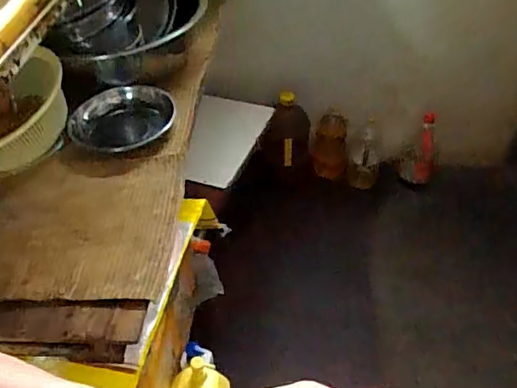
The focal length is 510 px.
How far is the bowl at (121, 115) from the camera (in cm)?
90.5
